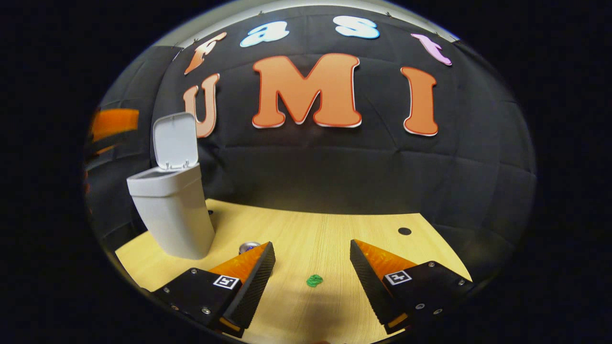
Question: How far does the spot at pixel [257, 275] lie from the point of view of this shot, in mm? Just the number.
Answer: 88

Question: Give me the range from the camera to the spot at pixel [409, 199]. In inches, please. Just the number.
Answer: 21.4

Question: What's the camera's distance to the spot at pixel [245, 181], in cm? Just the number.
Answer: 62.8

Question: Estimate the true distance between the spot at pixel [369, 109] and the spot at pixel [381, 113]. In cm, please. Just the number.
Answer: 4.5

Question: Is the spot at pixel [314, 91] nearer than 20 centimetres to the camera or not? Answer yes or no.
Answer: no

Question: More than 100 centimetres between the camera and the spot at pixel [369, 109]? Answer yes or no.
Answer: no

